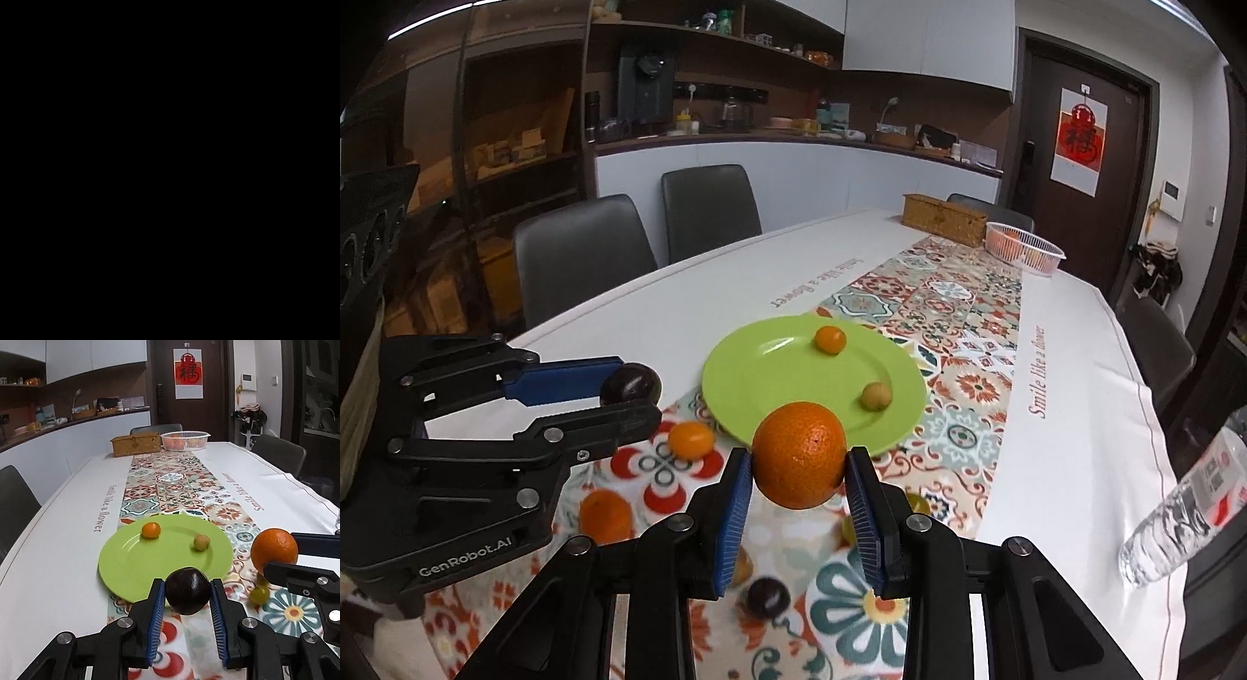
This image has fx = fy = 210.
From the lens, the green fruit at x=259, y=594 is about 229 mm away.
A string stretched from the dark purple plum at x=187, y=591 to the green fruit at x=259, y=594 would measure 176 mm.
The segment joining the small tan fruit at x=201, y=543 and the surface at x=245, y=439 has a length of 2138 mm.
In camera coordinates, the dark purple plum at x=187, y=591 has a depth of 103 mm.
The estimated distance from the wicker box at x=136, y=444 to the surface at x=122, y=408 is 1207 mm.
Measured from the camera, the closer of the surface at x=122, y=408 and the small tan fruit at x=201, y=543 is the small tan fruit at x=201, y=543.
For the wicker box at x=136, y=444 versus the small orange fruit at x=151, y=530, closer to the camera is the small orange fruit.
The distance from the surface at x=222, y=611 to the small orange fruit at x=151, y=530 is 292 mm.
